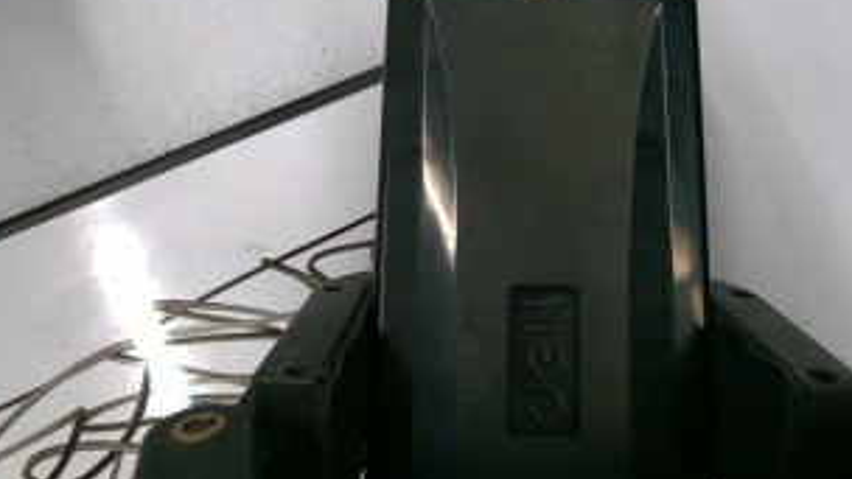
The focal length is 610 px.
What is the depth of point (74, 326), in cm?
11.3
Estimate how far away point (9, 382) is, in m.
0.111
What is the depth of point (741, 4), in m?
0.136
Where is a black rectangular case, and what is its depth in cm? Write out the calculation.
Location: (539, 477)
Opposite edges: (379, 285), (704, 285)
Span in the image = 704 - 379 = 325 px
Actual span: about 4.2 cm
Depth = focal length * actual span / span in the image = 610 * 4.2 / 325 = 7.9 cm
